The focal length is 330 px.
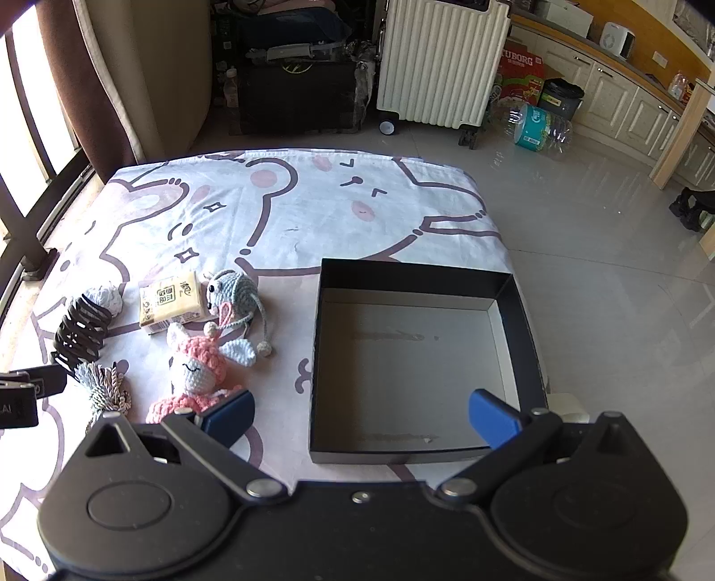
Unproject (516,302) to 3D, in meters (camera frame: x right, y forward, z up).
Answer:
(0.153, 0.309, 0.008)

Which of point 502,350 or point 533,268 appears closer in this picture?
point 502,350

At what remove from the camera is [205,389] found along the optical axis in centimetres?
26.5

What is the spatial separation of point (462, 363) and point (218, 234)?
346 mm

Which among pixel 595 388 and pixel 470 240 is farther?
pixel 595 388

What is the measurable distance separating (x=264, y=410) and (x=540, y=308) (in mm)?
569

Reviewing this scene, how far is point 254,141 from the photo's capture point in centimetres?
86.2

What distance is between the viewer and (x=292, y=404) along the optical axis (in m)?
0.297

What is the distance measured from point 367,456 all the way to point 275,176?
0.438 meters

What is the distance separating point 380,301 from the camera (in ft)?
1.177

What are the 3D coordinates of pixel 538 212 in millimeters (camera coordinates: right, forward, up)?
(488, 810, 274)

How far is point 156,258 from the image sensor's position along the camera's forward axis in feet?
1.249

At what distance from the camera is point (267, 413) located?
289mm

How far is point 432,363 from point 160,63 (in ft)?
2.676

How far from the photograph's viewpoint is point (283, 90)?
770 millimetres

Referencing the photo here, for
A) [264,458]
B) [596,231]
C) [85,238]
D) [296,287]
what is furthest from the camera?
[596,231]

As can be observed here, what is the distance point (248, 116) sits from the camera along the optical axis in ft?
2.688

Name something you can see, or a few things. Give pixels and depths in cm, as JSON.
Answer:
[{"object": "doll", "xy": [197, 371], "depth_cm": 25.8}, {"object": "black box", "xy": [521, 322], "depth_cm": 29.7}, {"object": "mouse", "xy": [235, 288], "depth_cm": 30.5}]
